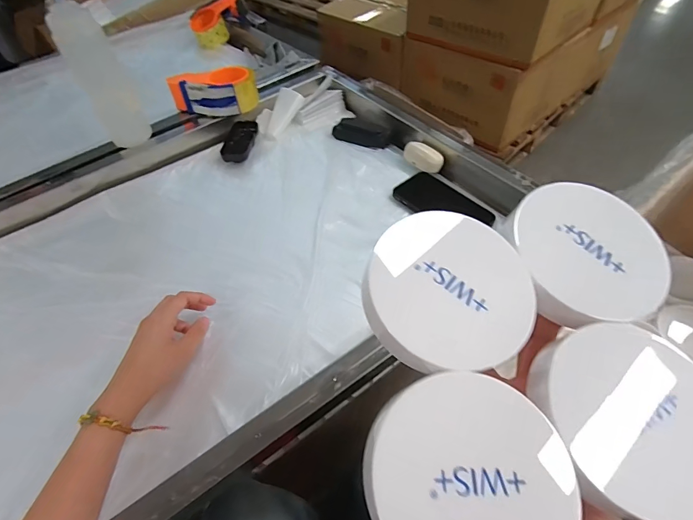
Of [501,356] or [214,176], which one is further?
[214,176]

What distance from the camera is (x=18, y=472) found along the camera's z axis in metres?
0.392

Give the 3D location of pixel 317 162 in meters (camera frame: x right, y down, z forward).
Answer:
(-0.054, -0.174, 0.690)

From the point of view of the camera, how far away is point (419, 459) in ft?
0.482

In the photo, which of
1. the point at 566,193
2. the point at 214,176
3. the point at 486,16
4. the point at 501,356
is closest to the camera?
the point at 501,356

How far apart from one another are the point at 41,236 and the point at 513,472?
0.728m

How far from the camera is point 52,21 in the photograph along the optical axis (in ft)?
1.809

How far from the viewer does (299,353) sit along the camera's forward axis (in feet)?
1.514

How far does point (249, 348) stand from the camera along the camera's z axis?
1.539 ft

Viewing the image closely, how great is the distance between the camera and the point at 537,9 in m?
1.223

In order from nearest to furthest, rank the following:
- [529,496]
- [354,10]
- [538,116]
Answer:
[529,496]
[538,116]
[354,10]

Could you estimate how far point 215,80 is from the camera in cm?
72.9

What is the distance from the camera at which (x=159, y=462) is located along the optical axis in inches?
15.26

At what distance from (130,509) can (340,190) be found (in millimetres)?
488

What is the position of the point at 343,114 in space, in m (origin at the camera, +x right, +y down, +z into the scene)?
(-0.008, -0.305, 0.816)

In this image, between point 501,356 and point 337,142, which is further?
point 337,142

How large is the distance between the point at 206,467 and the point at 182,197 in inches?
17.76

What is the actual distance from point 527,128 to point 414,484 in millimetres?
1797

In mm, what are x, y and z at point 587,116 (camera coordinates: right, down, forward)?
(1269, -759, 2136)

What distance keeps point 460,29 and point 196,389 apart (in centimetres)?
155.0

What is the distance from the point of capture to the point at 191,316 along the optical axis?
0.492 meters

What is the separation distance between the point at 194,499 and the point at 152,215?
1.448 ft

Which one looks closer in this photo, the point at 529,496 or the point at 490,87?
the point at 529,496
